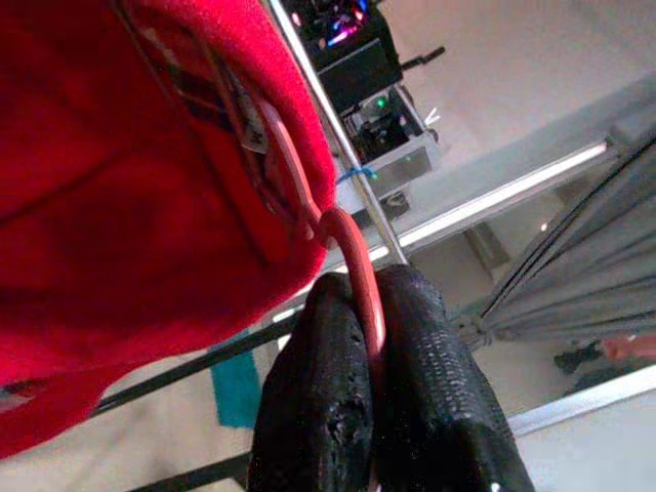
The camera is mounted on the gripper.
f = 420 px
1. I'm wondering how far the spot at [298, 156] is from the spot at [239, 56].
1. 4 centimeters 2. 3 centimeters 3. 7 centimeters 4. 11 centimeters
2
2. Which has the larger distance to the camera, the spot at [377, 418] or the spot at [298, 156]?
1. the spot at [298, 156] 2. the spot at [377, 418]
1
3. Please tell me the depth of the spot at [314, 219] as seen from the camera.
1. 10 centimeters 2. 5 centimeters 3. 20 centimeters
1
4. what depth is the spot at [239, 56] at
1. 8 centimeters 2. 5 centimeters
1
